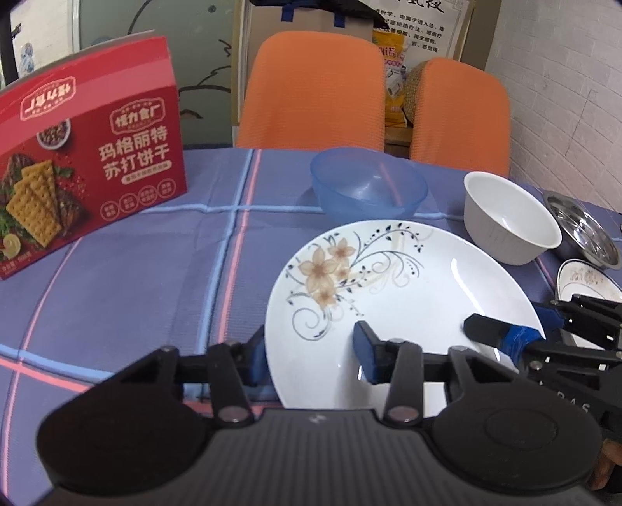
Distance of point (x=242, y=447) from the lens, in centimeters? In camera coordinates, point (x=242, y=447) has a depth of 4.9 cm.
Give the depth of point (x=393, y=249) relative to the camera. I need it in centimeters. Looking through the camera, point (x=393, y=249) is about 18.8 cm away.
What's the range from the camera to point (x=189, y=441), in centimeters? The distance from the camera to point (x=189, y=441) is 4.7 cm.
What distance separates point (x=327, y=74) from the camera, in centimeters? In camera coordinates, point (x=327, y=74) has a depth of 61.8 cm.
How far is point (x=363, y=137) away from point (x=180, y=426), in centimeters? Going straight from point (x=363, y=137) to point (x=180, y=426) covers 73.4 cm.
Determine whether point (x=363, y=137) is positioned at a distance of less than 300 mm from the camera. no
